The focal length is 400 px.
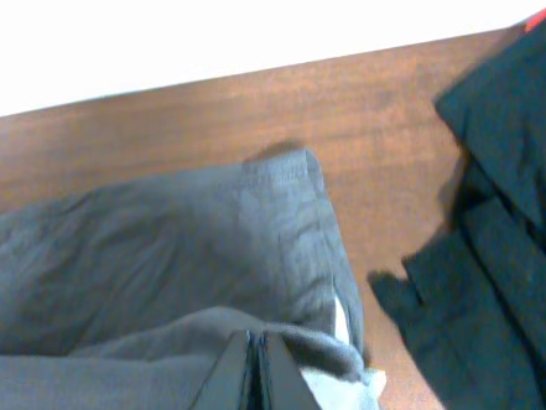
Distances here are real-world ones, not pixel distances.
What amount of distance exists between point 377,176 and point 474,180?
0.299 feet

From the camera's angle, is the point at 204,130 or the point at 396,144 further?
the point at 204,130

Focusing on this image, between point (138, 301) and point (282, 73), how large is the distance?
0.313 m

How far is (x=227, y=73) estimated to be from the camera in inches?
19.73

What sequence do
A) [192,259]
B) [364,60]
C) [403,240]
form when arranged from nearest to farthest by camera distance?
1. [403,240]
2. [192,259]
3. [364,60]

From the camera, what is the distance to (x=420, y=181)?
0.416m

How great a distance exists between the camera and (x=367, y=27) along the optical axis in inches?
17.40

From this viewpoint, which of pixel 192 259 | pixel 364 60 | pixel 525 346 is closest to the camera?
pixel 525 346

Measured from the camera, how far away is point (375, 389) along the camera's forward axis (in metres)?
0.354

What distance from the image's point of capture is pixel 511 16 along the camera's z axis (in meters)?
0.441

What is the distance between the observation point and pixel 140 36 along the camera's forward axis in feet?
1.414

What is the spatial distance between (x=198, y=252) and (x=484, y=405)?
294mm

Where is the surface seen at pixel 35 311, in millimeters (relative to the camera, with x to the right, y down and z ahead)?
(-272, 122, 443)

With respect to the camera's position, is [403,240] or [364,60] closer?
[403,240]

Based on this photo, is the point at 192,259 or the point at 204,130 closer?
the point at 192,259

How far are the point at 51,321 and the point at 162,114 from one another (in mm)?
275

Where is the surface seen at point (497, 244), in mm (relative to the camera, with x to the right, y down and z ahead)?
(196, 35, 360)

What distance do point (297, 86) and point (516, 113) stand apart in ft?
0.748

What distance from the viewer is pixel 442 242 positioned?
386mm

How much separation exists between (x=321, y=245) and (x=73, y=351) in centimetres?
28.7

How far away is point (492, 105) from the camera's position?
1.338ft

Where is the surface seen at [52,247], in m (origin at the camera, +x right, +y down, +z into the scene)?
(-0.264, 0.050, 0.466)

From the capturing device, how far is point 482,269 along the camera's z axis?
36.2 centimetres
